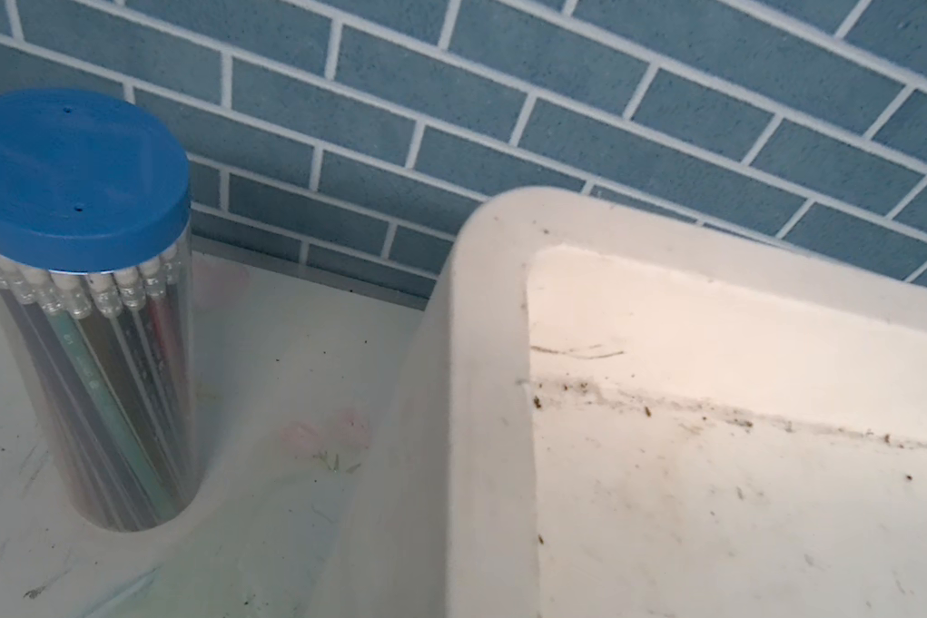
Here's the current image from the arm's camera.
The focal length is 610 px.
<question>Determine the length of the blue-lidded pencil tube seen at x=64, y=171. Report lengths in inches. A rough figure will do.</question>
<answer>8in</answer>
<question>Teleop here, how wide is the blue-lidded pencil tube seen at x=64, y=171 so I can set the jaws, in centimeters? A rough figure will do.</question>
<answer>7cm</answer>
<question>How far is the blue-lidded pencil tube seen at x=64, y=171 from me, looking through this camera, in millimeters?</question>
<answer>191mm</answer>
